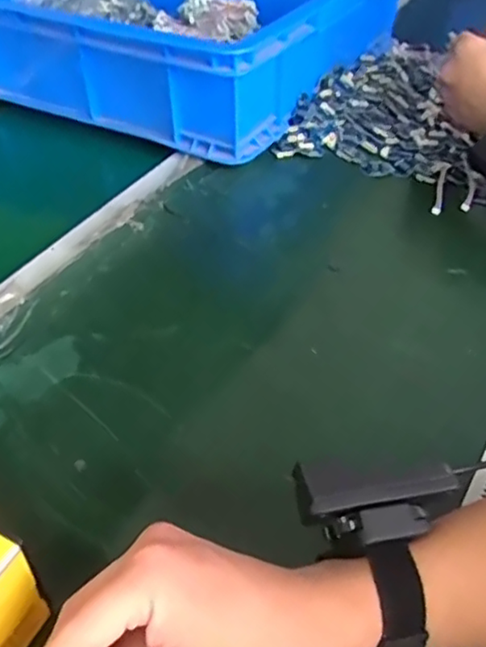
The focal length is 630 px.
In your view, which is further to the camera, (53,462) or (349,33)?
(349,33)

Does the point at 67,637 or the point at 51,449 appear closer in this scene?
the point at 67,637

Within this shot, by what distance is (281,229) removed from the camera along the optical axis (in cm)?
58.3

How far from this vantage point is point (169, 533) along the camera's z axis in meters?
0.27

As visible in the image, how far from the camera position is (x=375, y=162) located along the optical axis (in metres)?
0.68

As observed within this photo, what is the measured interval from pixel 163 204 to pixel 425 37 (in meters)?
0.59

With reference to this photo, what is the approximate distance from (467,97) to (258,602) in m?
0.56

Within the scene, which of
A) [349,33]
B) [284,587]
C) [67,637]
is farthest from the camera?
[349,33]

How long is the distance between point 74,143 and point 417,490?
0.67 m

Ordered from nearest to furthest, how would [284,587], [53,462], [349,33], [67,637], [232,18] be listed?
[67,637], [284,587], [53,462], [349,33], [232,18]

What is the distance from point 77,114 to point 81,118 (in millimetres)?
14

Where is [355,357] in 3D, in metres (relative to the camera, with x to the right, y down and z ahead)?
(0.084, 0.026, 0.472)

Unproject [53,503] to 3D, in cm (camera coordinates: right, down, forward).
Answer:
(-11.5, 11.0, 37.0)

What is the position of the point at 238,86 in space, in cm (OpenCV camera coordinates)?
(-0.4, -22.1, 59.9)

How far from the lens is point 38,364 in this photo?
456 mm

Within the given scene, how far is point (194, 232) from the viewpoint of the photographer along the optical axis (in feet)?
1.92

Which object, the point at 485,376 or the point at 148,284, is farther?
the point at 148,284

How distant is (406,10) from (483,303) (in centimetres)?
68.4

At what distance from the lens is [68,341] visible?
18.78 inches

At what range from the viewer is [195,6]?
0.87 m

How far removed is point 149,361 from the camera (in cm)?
46.3

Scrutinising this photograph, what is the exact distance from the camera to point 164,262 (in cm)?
55.6

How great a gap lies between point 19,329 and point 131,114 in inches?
12.82
